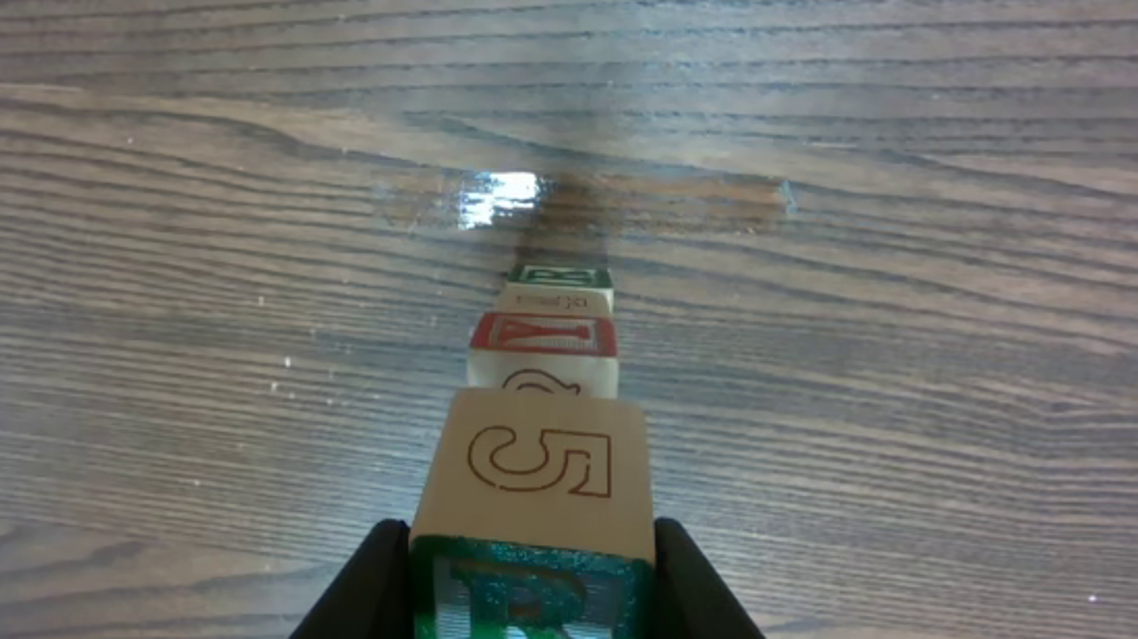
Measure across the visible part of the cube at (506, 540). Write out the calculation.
Real size ≈ 2.9 cm
Edges: (411, 533), (653, 551)
Apparent size = √((653 - 411)² + (551 - 533)²) = 243 px
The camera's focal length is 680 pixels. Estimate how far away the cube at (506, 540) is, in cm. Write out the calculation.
Distance from the camera = focal length · real size / apparent size = 680 · 2.9 / 243 = 8.1 cm
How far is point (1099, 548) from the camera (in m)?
0.23
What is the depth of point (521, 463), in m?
0.09
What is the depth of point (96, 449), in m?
0.25
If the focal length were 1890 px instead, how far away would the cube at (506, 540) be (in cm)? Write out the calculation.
Distance from the camera = focal length · real size / apparent size = 1890 · 2.9 / 243 = 22.6 cm
